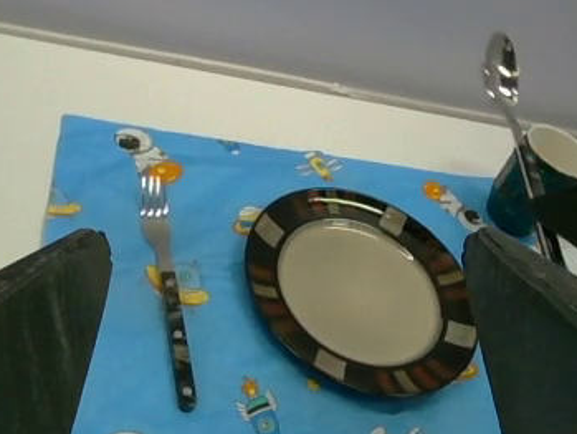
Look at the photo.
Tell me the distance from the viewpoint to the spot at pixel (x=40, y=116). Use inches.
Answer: 24.2
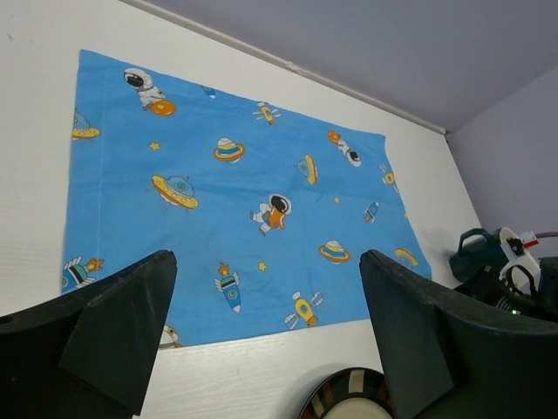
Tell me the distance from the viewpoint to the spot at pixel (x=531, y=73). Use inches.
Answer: 31.1
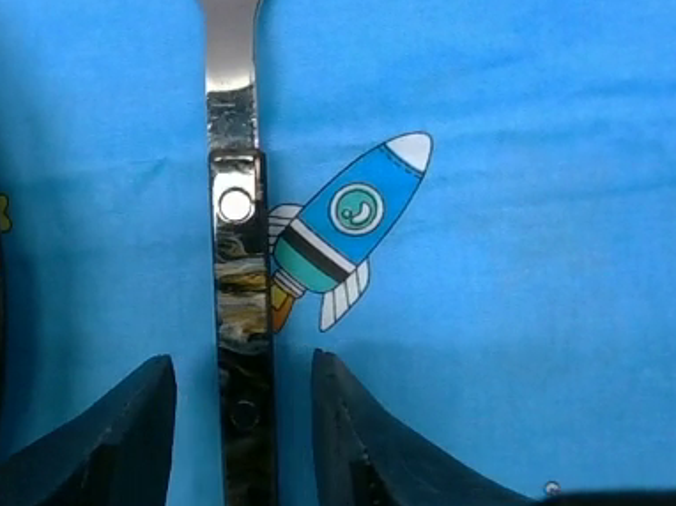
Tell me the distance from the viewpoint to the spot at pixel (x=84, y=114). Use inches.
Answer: 6.4
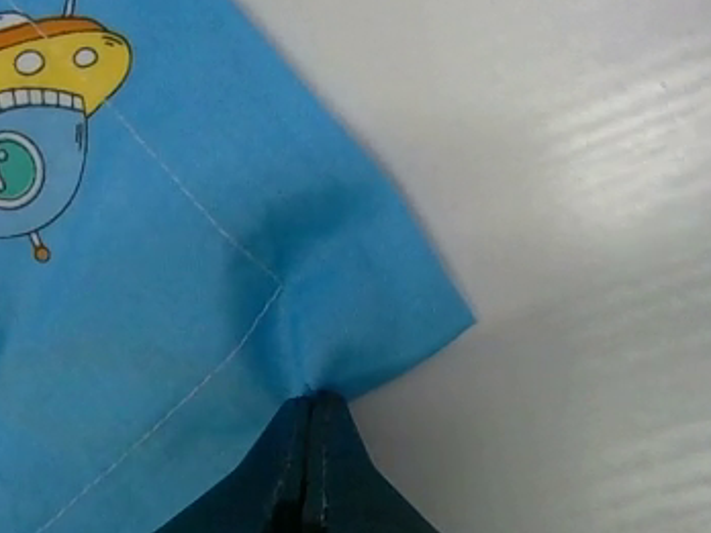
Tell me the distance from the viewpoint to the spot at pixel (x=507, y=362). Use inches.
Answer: 5.6
